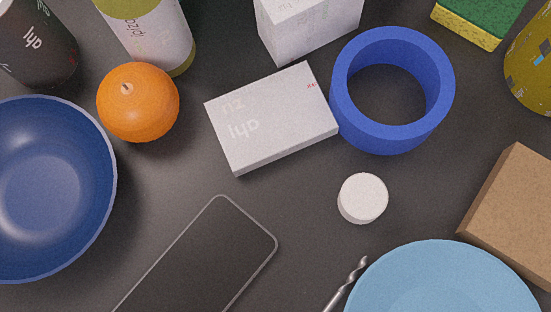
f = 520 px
**What's the z-distance of the box located at (271,118) from the camera?**
44.7 cm.

**is the camera less than 20 cm away from the cylinder located at (362,198)
(Y/N)**
N.

**Compare the depth of pixel (531,9) and pixel (399,266). Which is farther?**
Pixel (531,9).

**Are the camera and pixel (10,244) less than 75 cm apart? (Y/N)**
Y.

**Measure how far the cylinder located at (362,198) and the box located at (271,118) are from each other.**
10.4 cm.

**What's the range from the camera to pixel (346,37)?**
48.7 cm.

**Tell me the distance from the camera to pixel (61,35).**
45.1 cm.

**I need the actual distance from pixel (24,273) to the bowl located at (51,185), not the on-screen one.**
8.1 cm.

